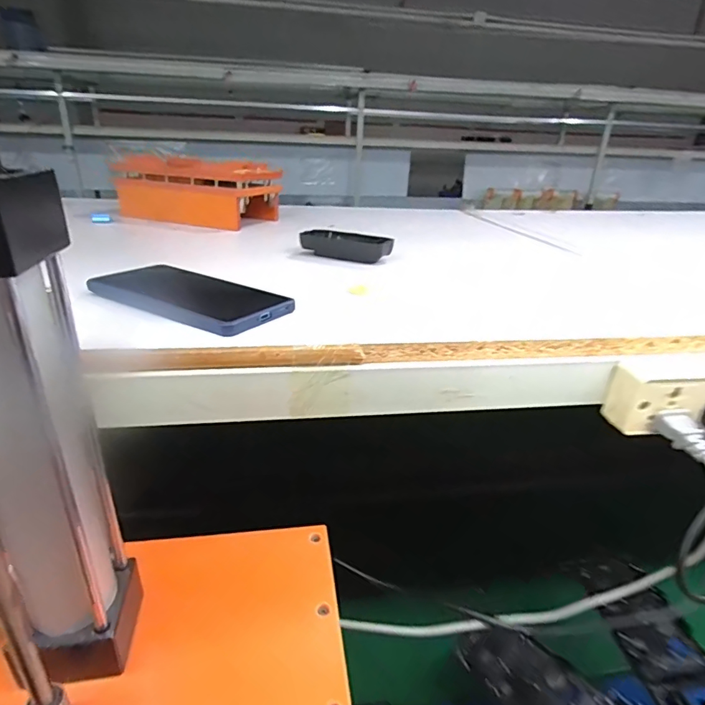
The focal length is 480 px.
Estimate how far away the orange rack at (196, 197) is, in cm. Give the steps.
Opposite edges: (113, 182), (279, 196)
True span: about 27.3 cm
Apparent span = sqrt((279 - 113)^2 + (196 - 182)^2) = 167 px
Depth = focal length * true span / apparent span = 480 * 27.3 / 167 = 78.5 cm
